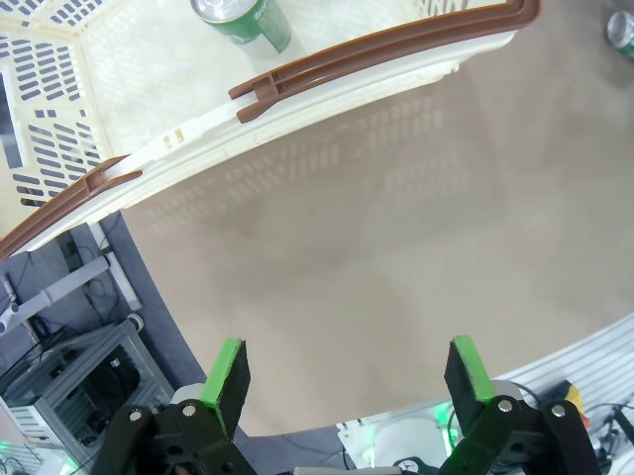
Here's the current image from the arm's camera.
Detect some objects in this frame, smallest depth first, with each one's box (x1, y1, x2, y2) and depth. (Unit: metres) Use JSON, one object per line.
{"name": "green can", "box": [191, 0, 291, 57], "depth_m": 0.227}
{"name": "white plastic basket", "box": [0, 0, 515, 250], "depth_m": 0.338}

